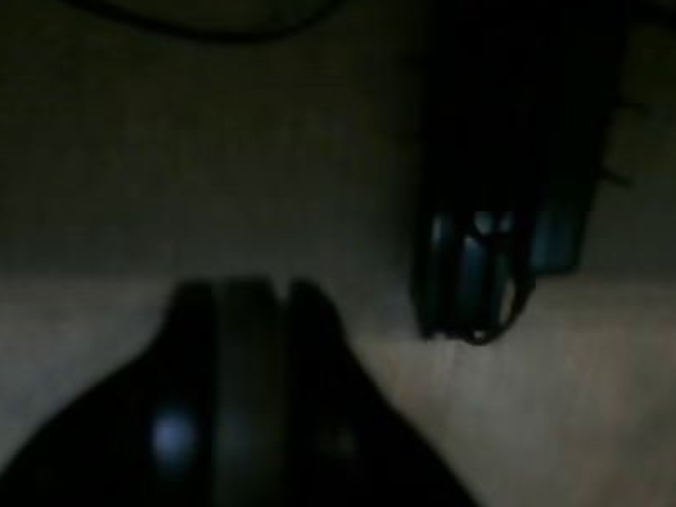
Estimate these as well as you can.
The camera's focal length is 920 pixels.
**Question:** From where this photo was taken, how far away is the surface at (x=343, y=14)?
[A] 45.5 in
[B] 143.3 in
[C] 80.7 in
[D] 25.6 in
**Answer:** [D] 25.6 in

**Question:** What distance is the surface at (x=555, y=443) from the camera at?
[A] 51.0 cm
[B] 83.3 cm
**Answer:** [B] 83.3 cm

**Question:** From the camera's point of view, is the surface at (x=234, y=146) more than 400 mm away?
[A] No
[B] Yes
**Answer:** [B] Yes

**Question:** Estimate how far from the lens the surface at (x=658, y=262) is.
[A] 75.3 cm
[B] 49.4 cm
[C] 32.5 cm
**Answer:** [A] 75.3 cm

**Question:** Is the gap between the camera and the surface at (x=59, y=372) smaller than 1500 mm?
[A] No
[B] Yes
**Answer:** [B] Yes

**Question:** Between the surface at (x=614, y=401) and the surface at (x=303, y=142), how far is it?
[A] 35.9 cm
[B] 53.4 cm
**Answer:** [A] 35.9 cm

